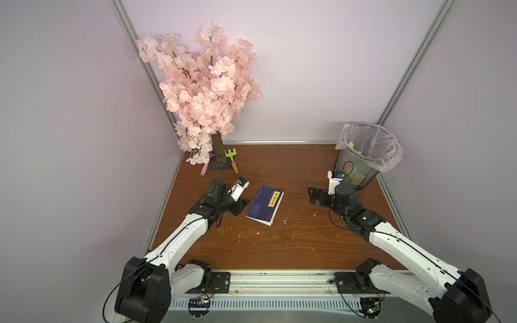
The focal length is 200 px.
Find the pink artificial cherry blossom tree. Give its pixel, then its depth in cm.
(210, 84), 63.1 cm
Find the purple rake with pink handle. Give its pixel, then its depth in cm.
(203, 171), 107.5 cm
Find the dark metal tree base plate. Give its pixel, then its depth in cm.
(216, 163), 113.1 cm
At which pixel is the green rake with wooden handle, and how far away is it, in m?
(230, 154), 1.160 m
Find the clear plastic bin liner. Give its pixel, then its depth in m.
(377, 147), 0.936 m
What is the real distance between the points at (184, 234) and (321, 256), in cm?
58.0
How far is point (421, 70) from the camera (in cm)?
87.3
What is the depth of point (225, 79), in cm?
57.5
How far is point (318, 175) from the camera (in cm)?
108.2
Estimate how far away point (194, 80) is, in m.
0.766
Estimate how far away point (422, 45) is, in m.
0.808
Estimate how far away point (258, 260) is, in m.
0.809
